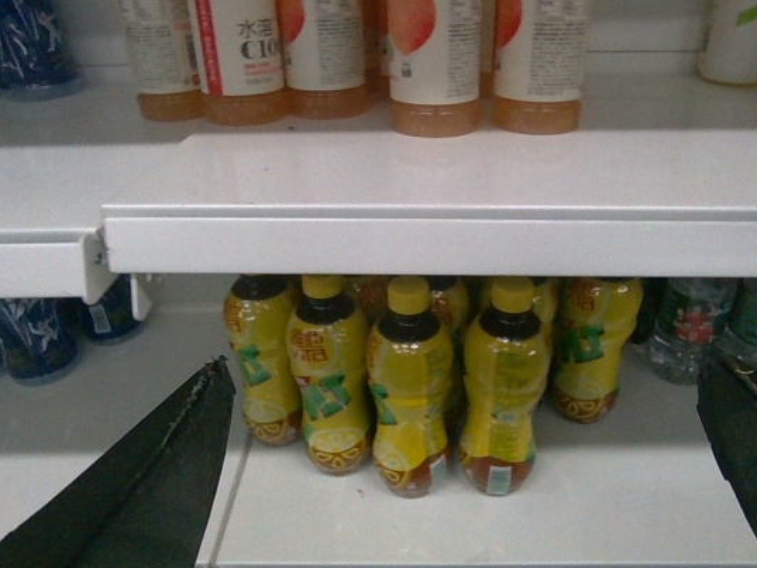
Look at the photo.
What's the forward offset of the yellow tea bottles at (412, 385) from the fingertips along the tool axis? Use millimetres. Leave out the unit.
236
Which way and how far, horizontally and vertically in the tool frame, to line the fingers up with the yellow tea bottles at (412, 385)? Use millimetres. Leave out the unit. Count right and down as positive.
(-5, 225)
